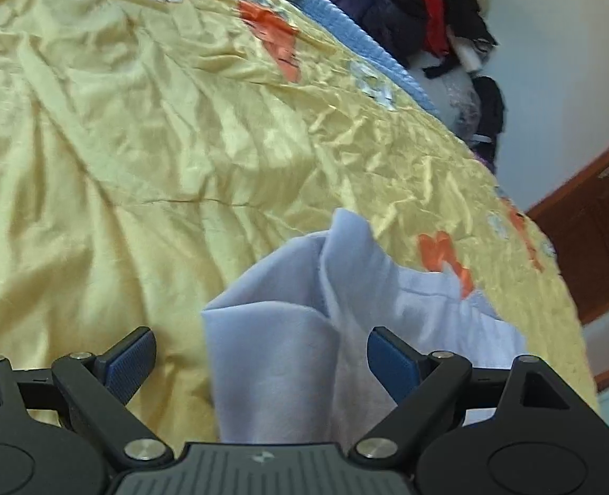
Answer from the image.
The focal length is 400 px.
Q1. what depth is the surface at [432, 404] at
A1. 7.4cm.

Q2. If I'm looking through this camera, how far away is the surface at [347, 417]?
A2. 17.4cm.

Q3. Any idea how far the surface at [499, 14] is from the surface at [432, 404]?
A3. 215.2cm.

Q4. Say how far the surface at [569, 73] is from the surface at [347, 417].
A4. 214.7cm.

Q5. Is the surface at [499, 14] or is the surface at [164, 364] the farther one from the camera?
A5. The surface at [499, 14].

Q6. How far into the scene is the surface at [569, 73], counting from the camera?
A6. 154.2cm.

